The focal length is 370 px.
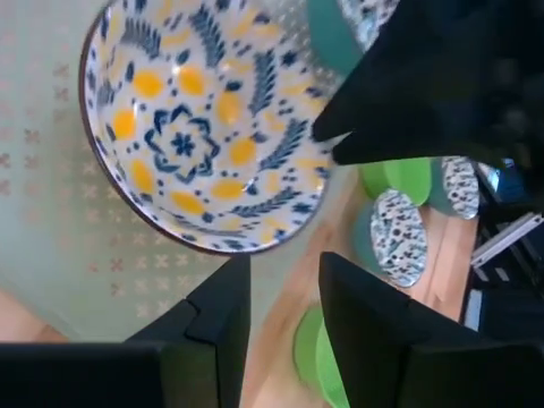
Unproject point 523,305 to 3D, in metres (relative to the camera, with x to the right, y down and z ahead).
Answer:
(0.581, 0.236, 0.872)

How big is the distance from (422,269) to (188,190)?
0.387m

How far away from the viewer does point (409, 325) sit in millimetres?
65

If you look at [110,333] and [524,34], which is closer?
[524,34]

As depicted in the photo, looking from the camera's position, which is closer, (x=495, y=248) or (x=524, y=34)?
(x=524, y=34)

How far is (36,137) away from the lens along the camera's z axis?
0.154 meters

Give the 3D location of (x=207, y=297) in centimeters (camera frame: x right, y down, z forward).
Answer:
(-1.3, 1.9, 7.5)

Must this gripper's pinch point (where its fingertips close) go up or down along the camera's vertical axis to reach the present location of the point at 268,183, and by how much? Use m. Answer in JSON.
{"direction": "up", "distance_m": 0.031}

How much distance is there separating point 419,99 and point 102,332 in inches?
6.74

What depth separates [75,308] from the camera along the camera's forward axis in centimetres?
15.2

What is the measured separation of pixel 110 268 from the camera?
165 mm

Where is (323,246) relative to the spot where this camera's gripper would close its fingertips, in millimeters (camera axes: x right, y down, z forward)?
(57, 32, 342)

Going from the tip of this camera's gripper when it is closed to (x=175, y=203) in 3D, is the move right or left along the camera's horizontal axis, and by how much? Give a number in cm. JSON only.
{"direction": "left", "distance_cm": 5.2}

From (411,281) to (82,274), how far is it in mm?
407

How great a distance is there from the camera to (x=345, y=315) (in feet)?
0.280

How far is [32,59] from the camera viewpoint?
6.23 inches

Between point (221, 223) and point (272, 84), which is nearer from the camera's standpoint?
point (221, 223)

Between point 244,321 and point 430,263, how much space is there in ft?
1.908

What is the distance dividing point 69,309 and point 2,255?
34 mm

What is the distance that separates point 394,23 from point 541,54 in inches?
2.10

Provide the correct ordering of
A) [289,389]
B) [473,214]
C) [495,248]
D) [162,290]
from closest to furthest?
1. [162,290]
2. [289,389]
3. [473,214]
4. [495,248]

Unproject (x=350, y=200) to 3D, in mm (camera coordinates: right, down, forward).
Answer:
(105, -5, 501)

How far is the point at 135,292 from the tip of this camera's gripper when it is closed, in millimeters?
94

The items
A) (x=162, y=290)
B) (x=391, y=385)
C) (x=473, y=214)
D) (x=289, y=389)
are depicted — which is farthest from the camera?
(x=473, y=214)

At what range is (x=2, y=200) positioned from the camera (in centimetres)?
14.2

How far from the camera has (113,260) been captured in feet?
0.546

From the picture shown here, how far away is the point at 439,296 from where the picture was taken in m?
0.601
